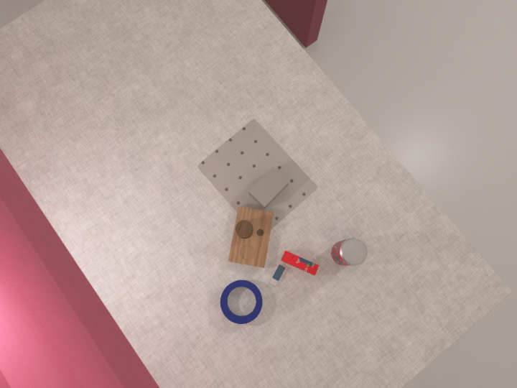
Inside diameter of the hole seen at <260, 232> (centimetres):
2
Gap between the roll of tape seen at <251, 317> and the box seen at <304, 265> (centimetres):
9
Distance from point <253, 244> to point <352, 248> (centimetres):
26
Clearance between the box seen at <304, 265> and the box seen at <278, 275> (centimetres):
1
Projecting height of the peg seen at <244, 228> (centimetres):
4
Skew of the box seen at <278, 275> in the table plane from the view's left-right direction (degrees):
61
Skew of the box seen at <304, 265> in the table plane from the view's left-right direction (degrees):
24
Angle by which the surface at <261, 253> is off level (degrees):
0
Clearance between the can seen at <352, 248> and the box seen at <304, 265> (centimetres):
4
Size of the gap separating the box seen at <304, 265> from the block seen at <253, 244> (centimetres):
4
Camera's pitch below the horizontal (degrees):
79
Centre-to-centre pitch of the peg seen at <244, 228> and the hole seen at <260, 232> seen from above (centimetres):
4
